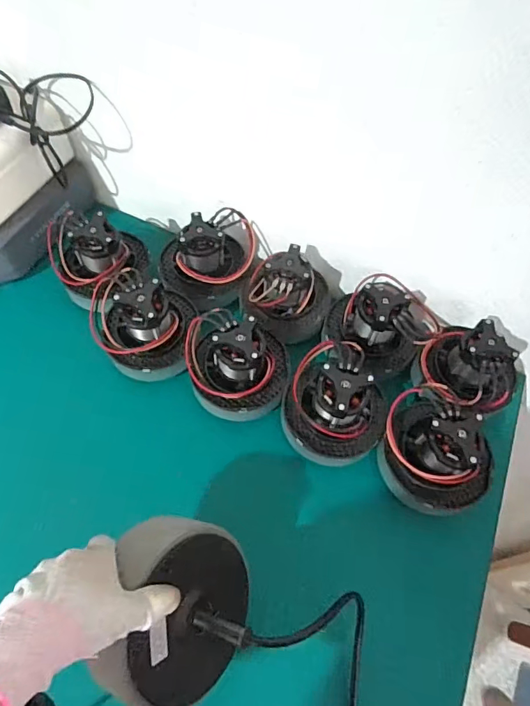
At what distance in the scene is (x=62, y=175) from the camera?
0.67 m

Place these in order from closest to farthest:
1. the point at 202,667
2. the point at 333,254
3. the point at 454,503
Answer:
1. the point at 202,667
2. the point at 454,503
3. the point at 333,254

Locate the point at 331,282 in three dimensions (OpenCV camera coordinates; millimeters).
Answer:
(99, -106, 671)

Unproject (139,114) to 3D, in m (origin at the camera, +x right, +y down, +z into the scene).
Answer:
(-0.187, -0.355, 0.665)

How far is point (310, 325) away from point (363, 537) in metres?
0.28

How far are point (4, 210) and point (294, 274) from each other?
40.8cm

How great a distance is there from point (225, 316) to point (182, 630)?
0.33m

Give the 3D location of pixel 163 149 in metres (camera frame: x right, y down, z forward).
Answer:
(-0.151, -0.304, 0.669)

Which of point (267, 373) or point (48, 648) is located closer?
point (48, 648)

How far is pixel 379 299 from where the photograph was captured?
0.56 metres

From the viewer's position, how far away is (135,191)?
2.361 feet

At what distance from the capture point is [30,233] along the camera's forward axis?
65.5cm

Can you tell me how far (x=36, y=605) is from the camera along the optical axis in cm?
29.7

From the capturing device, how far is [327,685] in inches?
17.33

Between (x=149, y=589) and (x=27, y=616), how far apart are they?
0.291 feet

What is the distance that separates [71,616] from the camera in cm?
30.1

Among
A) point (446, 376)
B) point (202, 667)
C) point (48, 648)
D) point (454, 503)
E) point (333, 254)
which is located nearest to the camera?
point (48, 648)

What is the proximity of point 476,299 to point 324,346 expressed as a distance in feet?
0.69

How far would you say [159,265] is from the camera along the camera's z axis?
654mm

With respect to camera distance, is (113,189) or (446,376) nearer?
(446,376)

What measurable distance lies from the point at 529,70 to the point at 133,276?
46.1cm

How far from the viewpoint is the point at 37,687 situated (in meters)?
0.27

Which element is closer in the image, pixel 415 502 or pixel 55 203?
pixel 415 502
